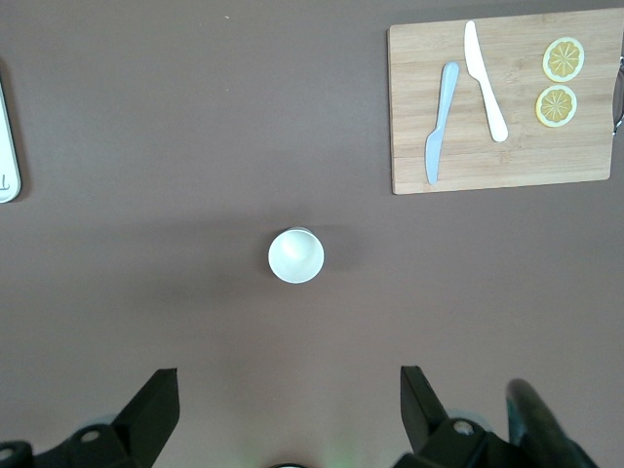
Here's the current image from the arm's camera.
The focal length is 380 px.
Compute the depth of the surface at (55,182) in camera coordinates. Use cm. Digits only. 58.1
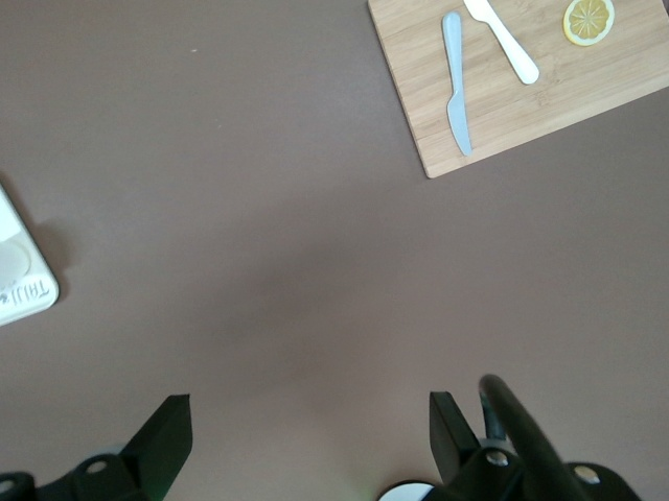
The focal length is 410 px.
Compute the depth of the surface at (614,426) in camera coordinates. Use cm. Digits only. 65.7
